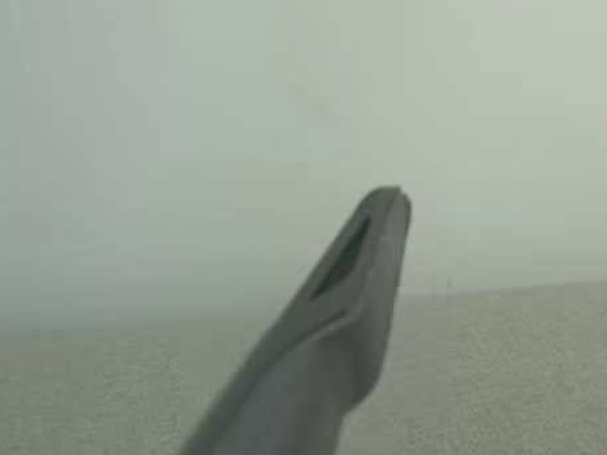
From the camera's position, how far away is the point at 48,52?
0.489 meters

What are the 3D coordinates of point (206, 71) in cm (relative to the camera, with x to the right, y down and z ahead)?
(-6.8, -11.1, 50.4)

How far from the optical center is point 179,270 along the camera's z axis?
0.573m

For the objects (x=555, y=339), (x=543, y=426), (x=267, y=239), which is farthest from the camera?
(x=267, y=239)

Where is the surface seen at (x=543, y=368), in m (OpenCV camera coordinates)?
(0.123, 0.077, 0.344)

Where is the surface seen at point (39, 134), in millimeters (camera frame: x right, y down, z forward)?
(-172, -66, 514)

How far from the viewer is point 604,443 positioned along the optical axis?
0.293 m

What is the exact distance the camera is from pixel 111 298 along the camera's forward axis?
1.885 ft

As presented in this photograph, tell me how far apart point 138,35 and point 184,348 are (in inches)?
8.86

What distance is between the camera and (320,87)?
0.517m

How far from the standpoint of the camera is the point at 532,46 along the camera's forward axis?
518 millimetres

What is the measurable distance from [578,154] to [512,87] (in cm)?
9.9

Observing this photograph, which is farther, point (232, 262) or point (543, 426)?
point (232, 262)

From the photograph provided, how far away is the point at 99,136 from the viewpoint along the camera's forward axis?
51.8 cm

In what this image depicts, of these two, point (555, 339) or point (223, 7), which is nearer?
point (555, 339)

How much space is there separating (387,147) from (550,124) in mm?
148

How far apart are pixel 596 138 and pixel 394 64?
8.19 inches

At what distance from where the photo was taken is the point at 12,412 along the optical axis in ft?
1.118

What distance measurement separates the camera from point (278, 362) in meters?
0.082

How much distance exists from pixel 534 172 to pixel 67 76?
367 millimetres

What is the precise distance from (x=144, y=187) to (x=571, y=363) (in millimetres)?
332

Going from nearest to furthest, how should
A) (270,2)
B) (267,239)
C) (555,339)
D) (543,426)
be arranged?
1. (543,426)
2. (555,339)
3. (270,2)
4. (267,239)

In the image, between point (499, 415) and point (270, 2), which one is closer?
point (499, 415)
